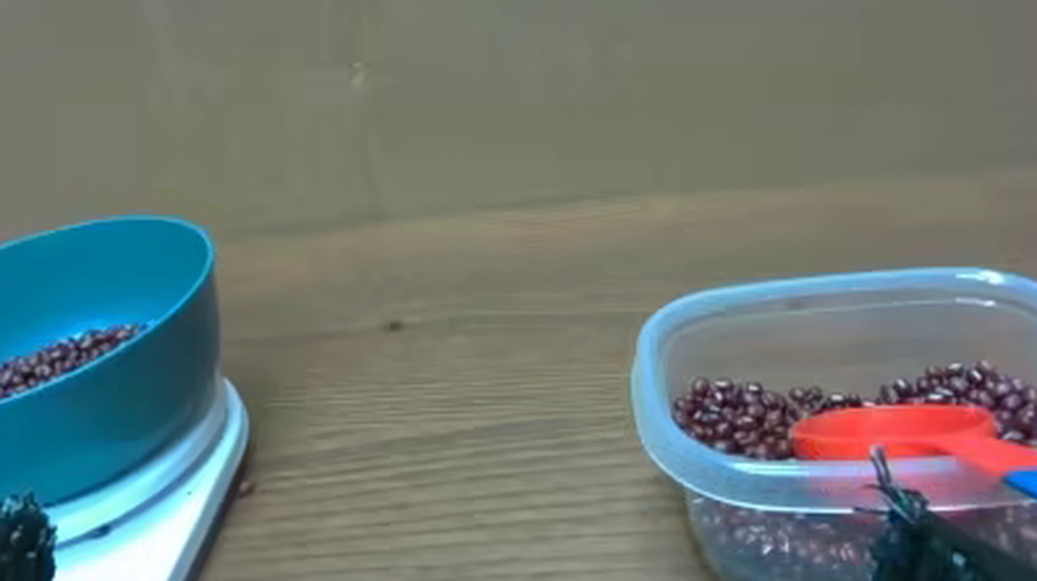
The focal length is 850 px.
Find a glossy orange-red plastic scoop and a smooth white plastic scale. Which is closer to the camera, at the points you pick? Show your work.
Glossy orange-red plastic scoop: pixel (959, 438), depth ≈ 25.2 cm
Smooth white plastic scale: pixel (134, 529), depth ≈ 34.5 cm
Depths: 25.2 < 34.5
Answer: glossy orange-red plastic scoop
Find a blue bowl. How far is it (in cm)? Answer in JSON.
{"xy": [116, 270], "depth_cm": 44.7}
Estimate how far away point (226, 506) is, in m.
0.386
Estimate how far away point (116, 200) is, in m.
0.676
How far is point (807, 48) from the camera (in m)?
0.568
